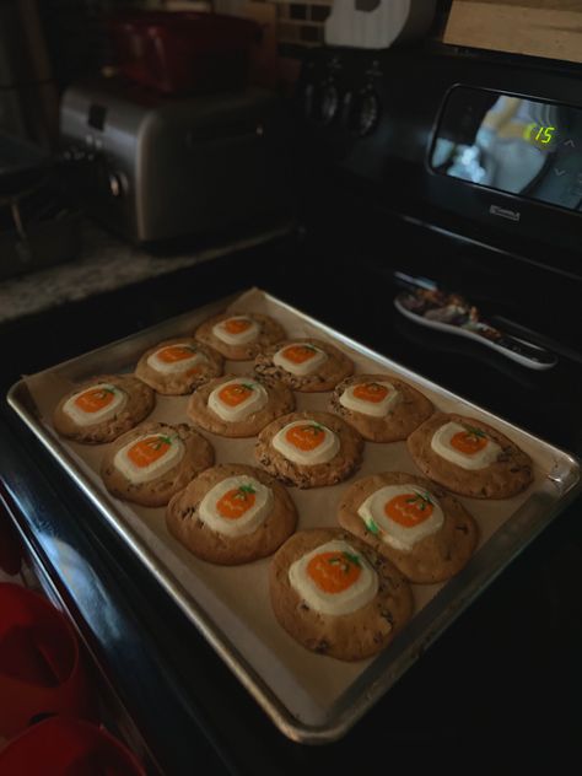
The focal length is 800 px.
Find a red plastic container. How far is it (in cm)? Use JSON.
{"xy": [183, 49], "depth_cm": 97.3}
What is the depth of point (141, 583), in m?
0.663
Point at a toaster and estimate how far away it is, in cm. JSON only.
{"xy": [176, 157], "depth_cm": 97.8}
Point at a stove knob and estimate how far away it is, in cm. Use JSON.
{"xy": [364, 113], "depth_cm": 89.9}
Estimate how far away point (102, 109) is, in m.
1.032
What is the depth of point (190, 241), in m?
1.051
